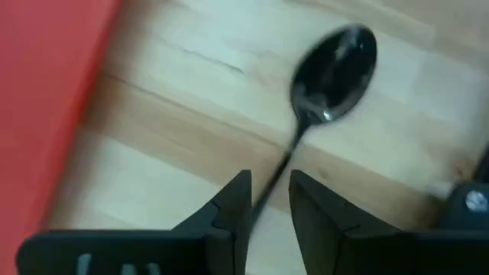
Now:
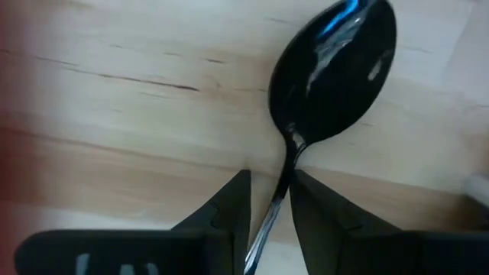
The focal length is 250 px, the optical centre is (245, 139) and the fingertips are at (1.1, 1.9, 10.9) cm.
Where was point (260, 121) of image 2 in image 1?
[282, 101]
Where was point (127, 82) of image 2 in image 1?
[198, 57]
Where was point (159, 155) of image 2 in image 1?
[204, 113]
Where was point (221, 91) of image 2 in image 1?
[259, 76]
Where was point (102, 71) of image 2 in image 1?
[184, 47]
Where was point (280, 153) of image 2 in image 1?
[291, 129]
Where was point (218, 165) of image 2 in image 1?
[244, 129]
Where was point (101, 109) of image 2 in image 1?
[174, 72]
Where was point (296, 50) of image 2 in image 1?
[310, 60]
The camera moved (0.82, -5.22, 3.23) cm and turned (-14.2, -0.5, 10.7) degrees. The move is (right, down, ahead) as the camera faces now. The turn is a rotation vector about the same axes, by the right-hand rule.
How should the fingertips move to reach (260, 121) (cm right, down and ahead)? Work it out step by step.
In image 1: (282, 101)
Lens distortion: small
With the camera's turn undone = (282, 101) rotated by (14.2, 0.5, -10.7) degrees = (273, 27)
Parallax in y = 27 − 121 = -94 px
Pixels from centre = 27 − 139 = -112 px
Depth = (focal length × move down − pixels from centre × move ahead) ÷ parallax = (250 × (-5.22) − (-112) × 3.23) ÷ (-94) = (-1305 − (-361.76)) ÷ (-94) = -943.24 ÷ (-94) = 10.0 cm
Right of the camera = (x − centre x) × depth ÷ focal length = (260 − 245) × 10.0 ÷ 250 = 0.6 cm
Down from the camera = (y − centre y) × depth ÷ focal length = (121 − 139) × 10.0 ÷ 250 = -0.7 cm
Offset = (right, down, depth) − fingertips = (0.6, -0.7, 10.0) − (1.1, 1.9, 10.9) = (-0.5, -2.6, -0.9) cm
Between the fingers? no
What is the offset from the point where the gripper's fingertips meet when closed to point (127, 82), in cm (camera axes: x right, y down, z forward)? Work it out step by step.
In image 1: (198, 57)
Lens distortion: small
With the camera's turn undone = (198, 57) rotated by (14.2, 0.5, -10.7) degrees = (173, -7)
Parallax in y = -7 − 82 = -89 px
Pixels from centre = -7 − 139 = -146 px
Depth = (focal length × move down − pixels from centre × move ahead) ÷ parallax = (250 × (-5.22) − (-146) × 3.23) ÷ (-89) = (-1305 − (-471.58)) ÷ (-89) = -833.42 ÷ (-89) = 9.4 cm
Right of the camera = (x − centre x) × depth ÷ focal length = (127 − 245) × 9.4 ÷ 250 = -4.4 cm
Down from the camera = (y − centre y) × depth ÷ focal length = (82 − 139) × 9.4 ÷ 250 = -2.1 cm
Offset = (right, down, depth) − fingertips = (-4.4, -2.1, 9.4) − (1.1, 1.9, 10.9) = (-5.5, -4.0, -1.5) cm
Between the fingers? no
